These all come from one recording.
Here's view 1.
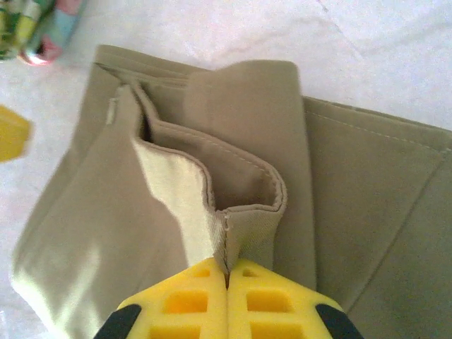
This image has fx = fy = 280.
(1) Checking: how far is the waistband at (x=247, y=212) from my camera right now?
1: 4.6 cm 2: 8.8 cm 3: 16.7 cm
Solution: 2: 8.8 cm
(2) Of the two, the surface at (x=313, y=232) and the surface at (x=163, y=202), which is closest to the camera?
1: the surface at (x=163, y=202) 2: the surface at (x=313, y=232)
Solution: 2: the surface at (x=313, y=232)
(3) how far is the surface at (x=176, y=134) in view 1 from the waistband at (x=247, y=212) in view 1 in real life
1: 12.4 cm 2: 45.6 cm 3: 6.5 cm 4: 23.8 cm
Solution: 3: 6.5 cm
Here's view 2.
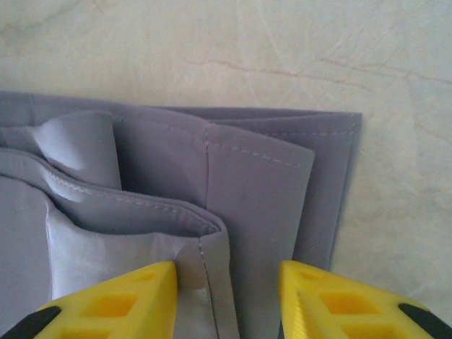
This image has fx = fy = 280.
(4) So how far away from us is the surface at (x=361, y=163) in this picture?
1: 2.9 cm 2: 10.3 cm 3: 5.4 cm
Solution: 2: 10.3 cm
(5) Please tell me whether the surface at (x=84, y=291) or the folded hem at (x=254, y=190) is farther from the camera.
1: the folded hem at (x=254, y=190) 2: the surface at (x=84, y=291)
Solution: 1: the folded hem at (x=254, y=190)
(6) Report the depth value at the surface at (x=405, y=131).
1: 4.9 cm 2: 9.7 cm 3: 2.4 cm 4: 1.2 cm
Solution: 2: 9.7 cm
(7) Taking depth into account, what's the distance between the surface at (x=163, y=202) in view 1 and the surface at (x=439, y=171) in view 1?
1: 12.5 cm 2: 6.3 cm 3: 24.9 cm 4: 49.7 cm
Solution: 1: 12.5 cm
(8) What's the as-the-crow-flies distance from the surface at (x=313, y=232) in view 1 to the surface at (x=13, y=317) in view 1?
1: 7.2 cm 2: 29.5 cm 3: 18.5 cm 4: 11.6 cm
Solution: 2: 29.5 cm
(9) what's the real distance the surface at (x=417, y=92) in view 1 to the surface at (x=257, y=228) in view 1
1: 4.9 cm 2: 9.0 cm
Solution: 2: 9.0 cm
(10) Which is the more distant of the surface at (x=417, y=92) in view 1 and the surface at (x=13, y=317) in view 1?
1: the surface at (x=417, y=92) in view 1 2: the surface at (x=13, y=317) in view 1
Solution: 2: the surface at (x=13, y=317) in view 1
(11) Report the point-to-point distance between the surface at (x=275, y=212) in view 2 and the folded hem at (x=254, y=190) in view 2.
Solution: 1.1 cm
